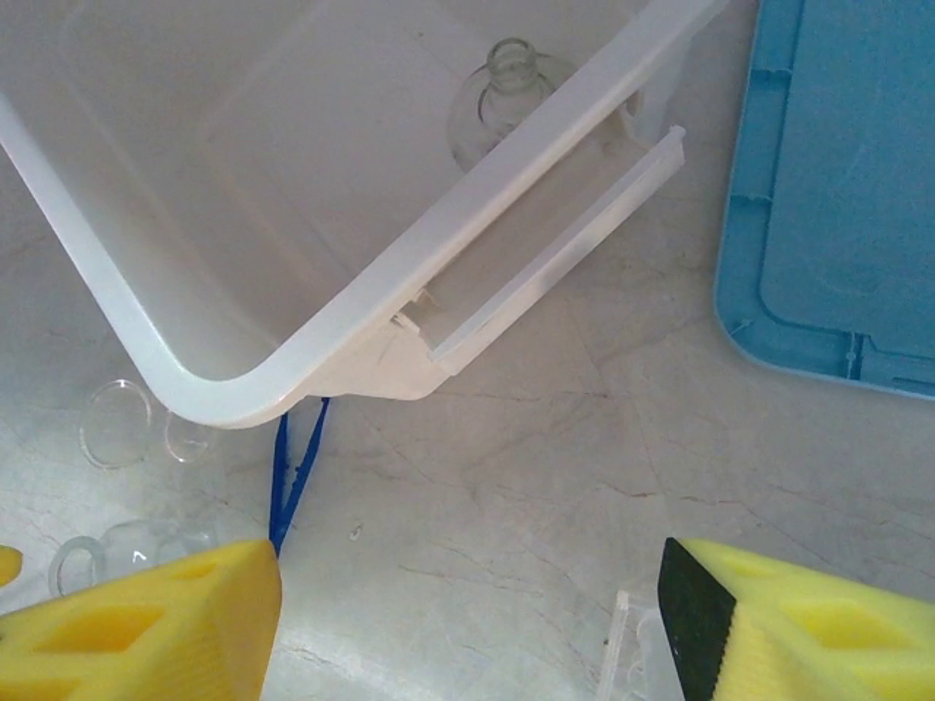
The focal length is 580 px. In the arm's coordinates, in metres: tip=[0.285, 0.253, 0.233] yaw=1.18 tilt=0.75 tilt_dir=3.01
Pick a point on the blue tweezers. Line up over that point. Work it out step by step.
Blue tweezers: pixel (281, 511)
Going straight down, the gripper lands at: (567, 525)
Error right in the picture ≈ -0.166 m
Error up in the picture ≈ 0.007 m
Picture right, in the arm's axes = (cos(yaw), sin(yaw)) = (cos(1.18), sin(1.18)) = (0.381, 0.925)
Picture up, in the arm's axes = (-sin(yaw), cos(yaw)) = (-0.925, 0.381)
Move = error right * picture right + error up * picture up = -0.166 * (0.381, 0.925) + 0.007 * (-0.925, 0.381) = (-0.070, -0.151) m
Target = tip + move = (0.285, 0.253) + (-0.070, -0.151) = (0.215, 0.102) m
Length of the move = sqrt((-0.070)^2 + (-0.151)^2) = 0.166 m
Lined up already (within 0.02 m)? 0.166 >= 0.02, so no
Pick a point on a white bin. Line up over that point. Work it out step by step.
White bin: pixel (249, 183)
Going straight down, the gripper lands at: (567, 525)
Error right in the picture ≈ -0.203 m
Error up in the picture ≈ 0.225 m
Picture right, in the arm's axes = (cos(yaw), sin(yaw)) = (cos(1.18), sin(1.18)) = (0.381, 0.925)
Picture up, in the arm's axes = (-sin(yaw), cos(yaw)) = (-0.925, 0.381)
Move = error right * picture right + error up * picture up = -0.203 * (0.381, 0.925) + 0.225 * (-0.925, 0.381) = (-0.285, -0.102) m
Target = tip + move = (0.285, 0.253) + (-0.285, -0.102) = (0.000, 0.151) m
Length of the move = sqrt((-0.285)^2 + (-0.102)^2) = 0.303 m
Lined up already (within 0.02 m)? 0.303 >= 0.02, so no
